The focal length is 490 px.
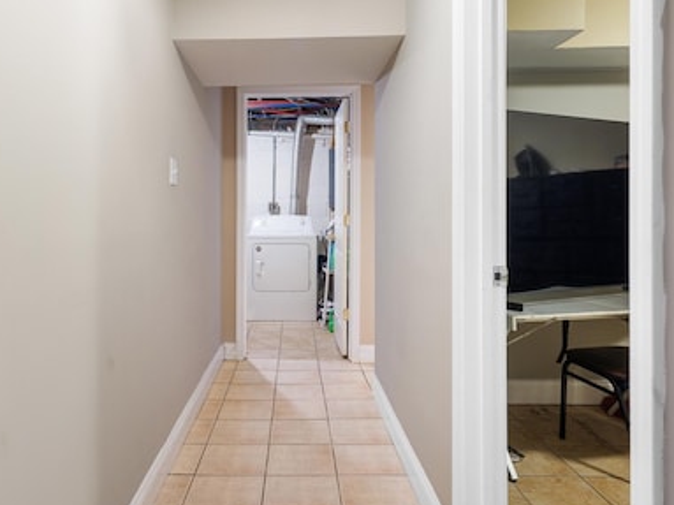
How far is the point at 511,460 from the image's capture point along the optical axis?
2.41m

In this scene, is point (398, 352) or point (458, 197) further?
point (398, 352)

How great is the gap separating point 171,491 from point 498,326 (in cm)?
147

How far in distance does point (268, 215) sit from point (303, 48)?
405 cm

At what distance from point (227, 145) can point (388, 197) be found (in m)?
1.64

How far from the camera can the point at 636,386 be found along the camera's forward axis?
785mm

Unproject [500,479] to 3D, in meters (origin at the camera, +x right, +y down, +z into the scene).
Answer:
(0.47, 0.67, 1.56)

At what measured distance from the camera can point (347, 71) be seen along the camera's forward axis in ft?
9.11

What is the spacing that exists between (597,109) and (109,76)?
8.78 feet

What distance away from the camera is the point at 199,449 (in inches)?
94.0

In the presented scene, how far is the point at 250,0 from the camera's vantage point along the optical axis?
2249 mm

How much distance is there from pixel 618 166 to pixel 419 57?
1325 millimetres

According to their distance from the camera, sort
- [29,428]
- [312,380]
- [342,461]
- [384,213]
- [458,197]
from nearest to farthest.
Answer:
[29,428] < [458,197] < [342,461] < [384,213] < [312,380]

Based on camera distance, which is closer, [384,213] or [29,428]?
[29,428]

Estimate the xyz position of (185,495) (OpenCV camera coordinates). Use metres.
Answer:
(-0.62, 0.98, 2.00)

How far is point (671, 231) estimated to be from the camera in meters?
0.73

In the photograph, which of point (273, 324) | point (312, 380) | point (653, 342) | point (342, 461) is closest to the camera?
point (653, 342)

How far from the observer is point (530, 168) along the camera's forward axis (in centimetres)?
270

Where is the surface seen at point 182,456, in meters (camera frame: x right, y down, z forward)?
(-0.74, 0.96, 2.31)

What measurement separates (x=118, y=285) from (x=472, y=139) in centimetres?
120

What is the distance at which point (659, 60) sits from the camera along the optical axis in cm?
72

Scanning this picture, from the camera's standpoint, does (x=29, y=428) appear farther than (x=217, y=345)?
No

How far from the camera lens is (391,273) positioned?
2.66 metres
